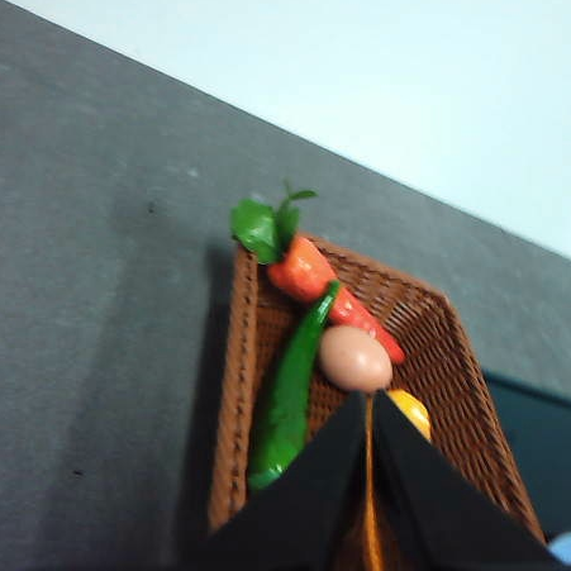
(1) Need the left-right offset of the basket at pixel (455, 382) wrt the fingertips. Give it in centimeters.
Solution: right by 6.4cm
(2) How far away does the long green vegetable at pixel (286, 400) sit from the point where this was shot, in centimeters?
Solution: 34.7cm
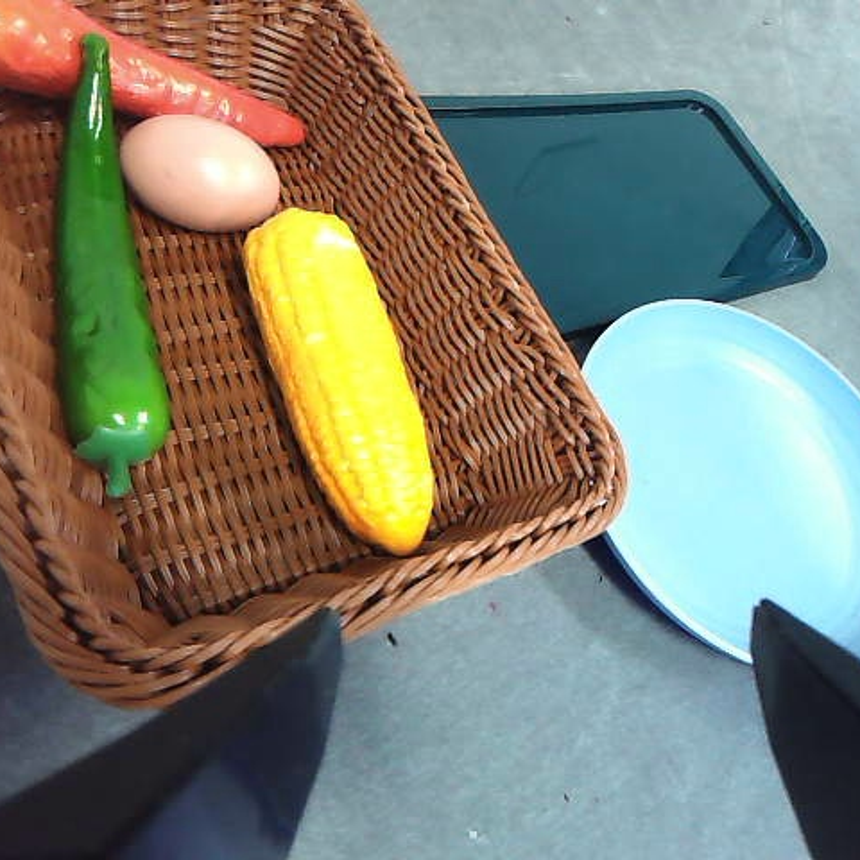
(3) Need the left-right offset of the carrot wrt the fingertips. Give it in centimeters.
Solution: left by 16.1cm
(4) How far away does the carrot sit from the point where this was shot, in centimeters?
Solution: 32.1cm
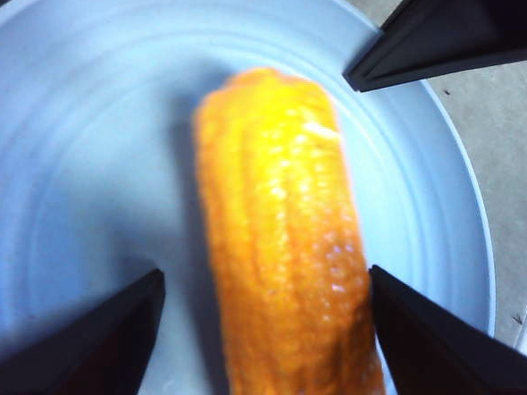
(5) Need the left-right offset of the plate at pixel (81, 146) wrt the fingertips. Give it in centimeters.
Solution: left by 6.2cm
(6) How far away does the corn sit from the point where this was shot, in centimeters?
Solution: 10.4cm
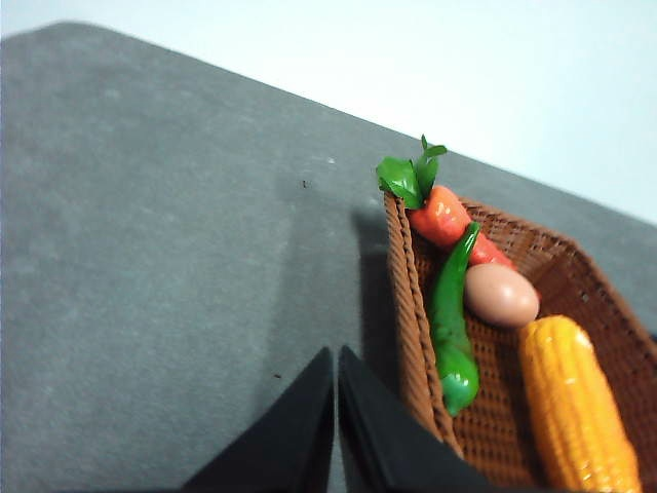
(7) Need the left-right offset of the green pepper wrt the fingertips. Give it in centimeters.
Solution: right by 7.2cm
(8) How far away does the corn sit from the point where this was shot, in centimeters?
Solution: 25.5cm
